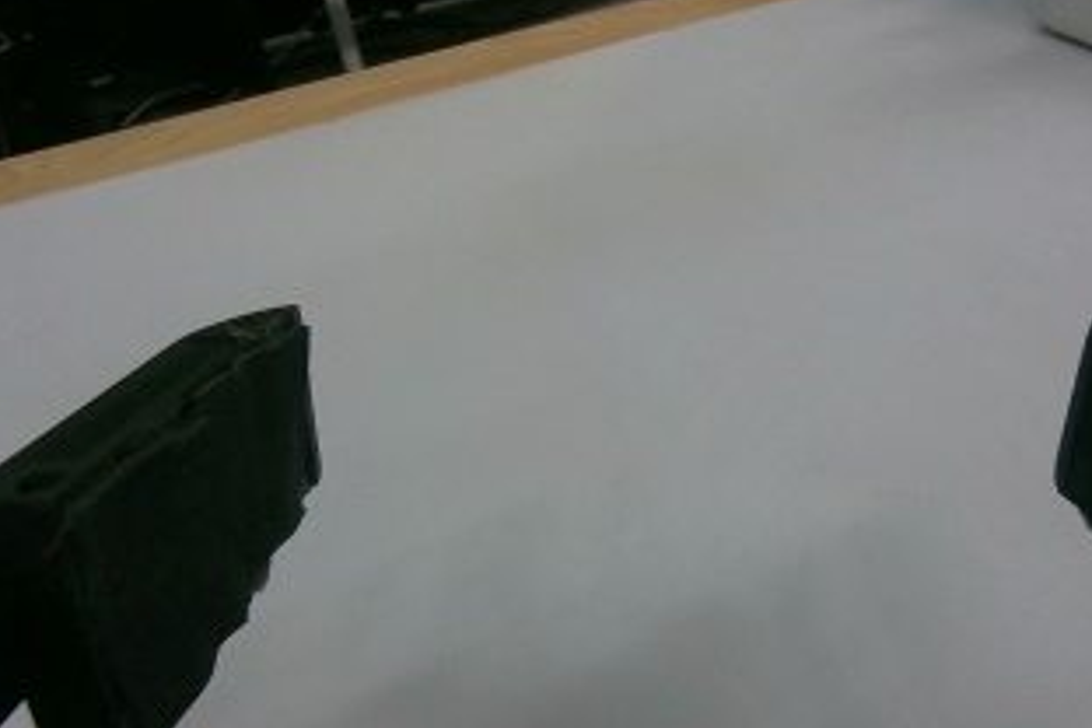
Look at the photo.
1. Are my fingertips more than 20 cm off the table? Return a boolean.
false
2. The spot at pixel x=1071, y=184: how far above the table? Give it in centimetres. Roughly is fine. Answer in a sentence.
Measured up from the table, the spot at pixel x=1071, y=184 is at 0 cm.
